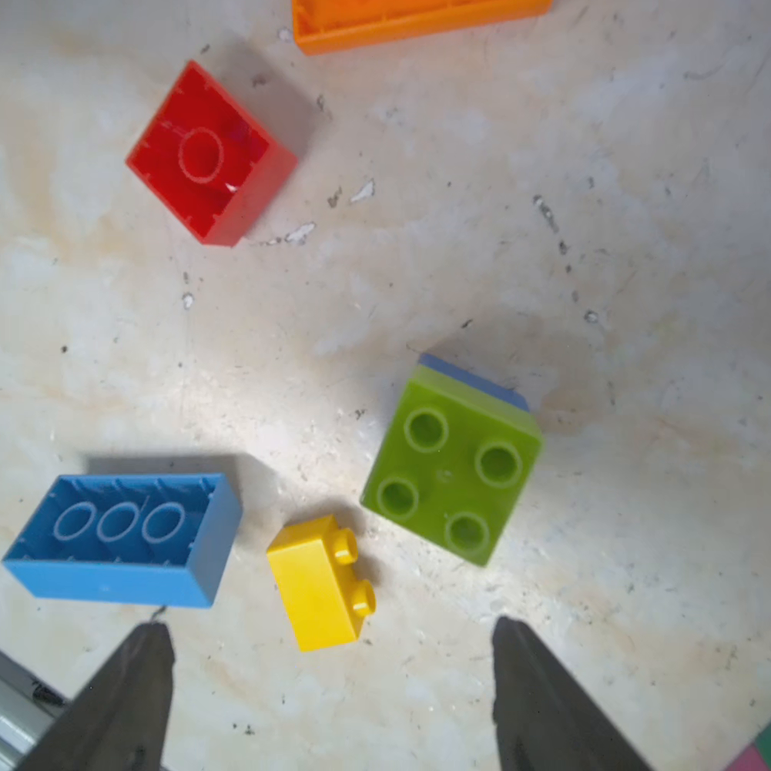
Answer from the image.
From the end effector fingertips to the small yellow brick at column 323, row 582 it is 0.06 m.
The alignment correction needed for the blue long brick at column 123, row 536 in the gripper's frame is 0.06 m left and 0.03 m down.
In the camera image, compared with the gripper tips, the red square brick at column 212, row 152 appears higher.
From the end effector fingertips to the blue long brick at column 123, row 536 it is 0.09 m.
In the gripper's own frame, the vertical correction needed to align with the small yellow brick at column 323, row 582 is 0.04 m down.
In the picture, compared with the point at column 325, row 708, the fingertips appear higher.
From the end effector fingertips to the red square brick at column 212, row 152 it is 0.11 m.
